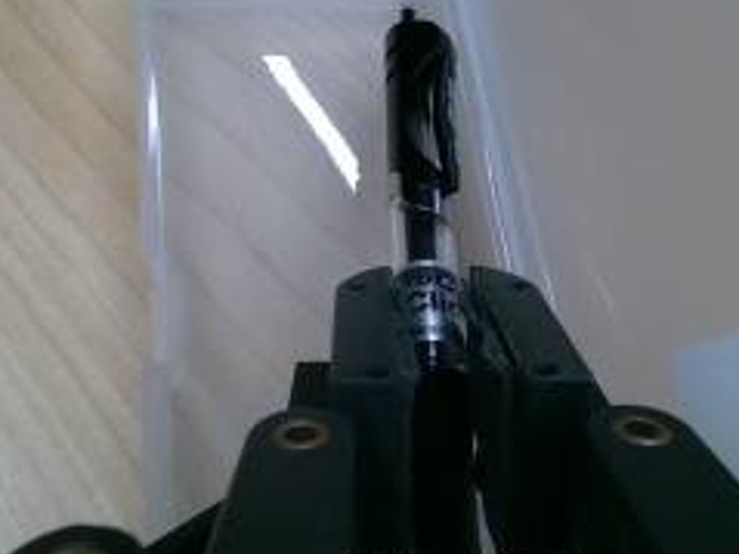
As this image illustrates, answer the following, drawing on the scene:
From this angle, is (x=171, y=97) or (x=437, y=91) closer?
(x=437, y=91)

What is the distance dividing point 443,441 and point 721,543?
0.039m

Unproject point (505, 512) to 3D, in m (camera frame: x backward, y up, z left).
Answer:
(-0.077, -0.027, -0.016)

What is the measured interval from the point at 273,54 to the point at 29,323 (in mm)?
85

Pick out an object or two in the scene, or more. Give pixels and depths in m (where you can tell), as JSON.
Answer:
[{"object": "open clear case", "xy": [715, 215]}, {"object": "black pen", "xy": [425, 137], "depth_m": 0.112}]

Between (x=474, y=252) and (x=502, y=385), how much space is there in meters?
0.083

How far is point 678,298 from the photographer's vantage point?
0.162 m

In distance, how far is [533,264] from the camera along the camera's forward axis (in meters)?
0.160

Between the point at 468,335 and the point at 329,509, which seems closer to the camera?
the point at 329,509

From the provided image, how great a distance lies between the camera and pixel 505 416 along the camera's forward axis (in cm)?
7.7

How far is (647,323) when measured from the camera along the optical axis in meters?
0.159

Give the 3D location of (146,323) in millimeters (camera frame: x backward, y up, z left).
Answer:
(-140, -10, 46)

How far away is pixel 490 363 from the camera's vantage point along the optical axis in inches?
3.21

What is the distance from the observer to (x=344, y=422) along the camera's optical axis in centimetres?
7.1

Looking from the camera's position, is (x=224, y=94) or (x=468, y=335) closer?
(x=468, y=335)

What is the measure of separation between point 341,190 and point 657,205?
3.20 inches

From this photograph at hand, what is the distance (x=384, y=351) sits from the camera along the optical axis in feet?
0.259

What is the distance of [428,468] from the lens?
0.087 metres
